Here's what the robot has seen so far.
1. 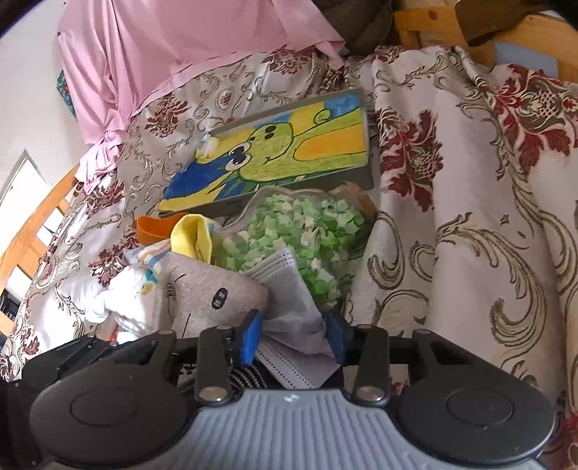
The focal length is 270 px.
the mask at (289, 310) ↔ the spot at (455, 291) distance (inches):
4.1
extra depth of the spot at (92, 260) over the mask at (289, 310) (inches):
10.3
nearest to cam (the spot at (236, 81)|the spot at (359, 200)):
spot at (359, 200)
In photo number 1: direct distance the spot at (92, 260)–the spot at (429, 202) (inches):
22.1
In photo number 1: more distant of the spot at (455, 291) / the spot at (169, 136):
spot at (169, 136)
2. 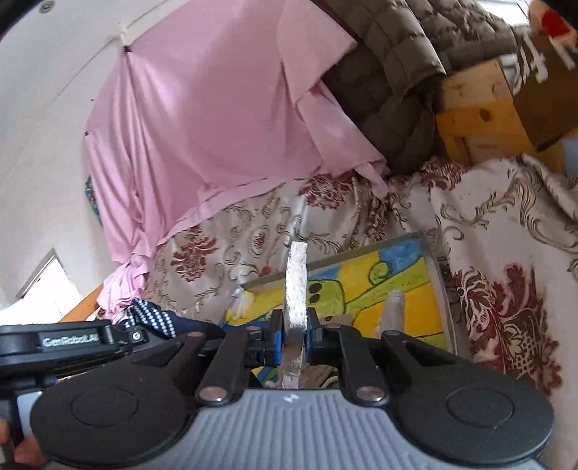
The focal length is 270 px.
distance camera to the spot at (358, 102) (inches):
23.0
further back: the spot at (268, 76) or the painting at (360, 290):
spot at (268, 76)
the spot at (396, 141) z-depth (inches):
21.5
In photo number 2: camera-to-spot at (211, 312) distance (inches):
20.1
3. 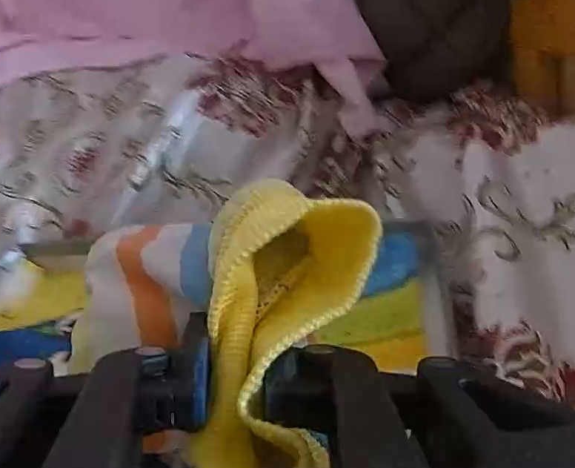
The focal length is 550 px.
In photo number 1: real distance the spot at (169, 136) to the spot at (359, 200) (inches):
22.7
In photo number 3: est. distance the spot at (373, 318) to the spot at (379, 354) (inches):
1.3
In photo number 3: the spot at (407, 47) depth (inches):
23.0
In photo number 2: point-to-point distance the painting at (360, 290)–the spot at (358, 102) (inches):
18.9
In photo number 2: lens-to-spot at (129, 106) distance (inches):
34.1
